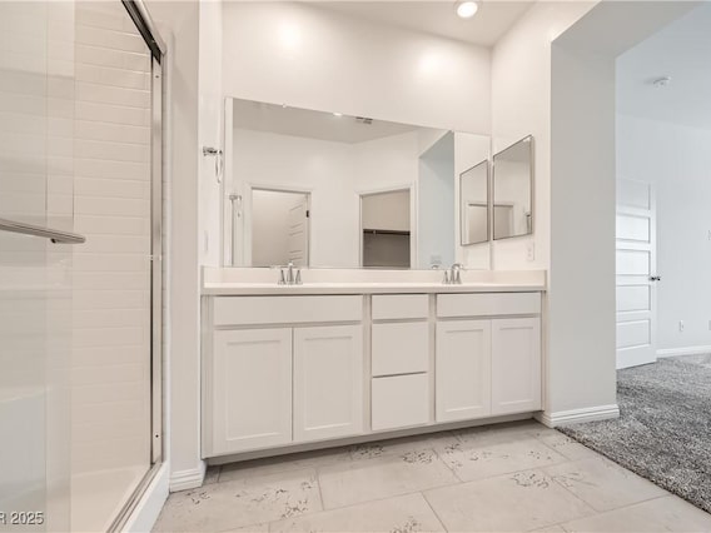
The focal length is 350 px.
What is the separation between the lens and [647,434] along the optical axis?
5.73 ft

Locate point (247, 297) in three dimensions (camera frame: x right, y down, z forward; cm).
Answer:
(-47, 13, 154)

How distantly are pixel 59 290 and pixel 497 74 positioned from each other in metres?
2.81

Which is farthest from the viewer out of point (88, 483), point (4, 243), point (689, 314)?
point (689, 314)

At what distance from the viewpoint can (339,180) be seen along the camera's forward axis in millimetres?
2209

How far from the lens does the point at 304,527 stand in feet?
3.96

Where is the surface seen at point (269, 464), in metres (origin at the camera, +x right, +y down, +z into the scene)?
(-0.39, 0.92, 1.63)

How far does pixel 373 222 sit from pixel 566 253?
1.17 meters

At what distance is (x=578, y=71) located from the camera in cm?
200

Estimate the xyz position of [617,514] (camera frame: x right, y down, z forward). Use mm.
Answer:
(943, 893, 1198)

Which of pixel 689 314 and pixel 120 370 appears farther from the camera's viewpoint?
pixel 689 314

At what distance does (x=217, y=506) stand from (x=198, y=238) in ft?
3.39

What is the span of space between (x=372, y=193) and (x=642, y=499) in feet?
6.42

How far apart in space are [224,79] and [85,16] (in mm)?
673

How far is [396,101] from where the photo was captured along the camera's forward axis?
7.74ft

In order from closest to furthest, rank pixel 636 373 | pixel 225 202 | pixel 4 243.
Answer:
pixel 4 243 < pixel 225 202 < pixel 636 373

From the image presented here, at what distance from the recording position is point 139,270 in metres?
1.46

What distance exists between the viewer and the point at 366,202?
7.40 feet

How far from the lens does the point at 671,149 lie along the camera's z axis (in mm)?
3577

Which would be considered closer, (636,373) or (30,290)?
(30,290)

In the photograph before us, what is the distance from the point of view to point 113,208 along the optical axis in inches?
60.7

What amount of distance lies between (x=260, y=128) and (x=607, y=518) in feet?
7.94

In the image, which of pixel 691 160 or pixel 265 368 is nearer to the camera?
pixel 265 368
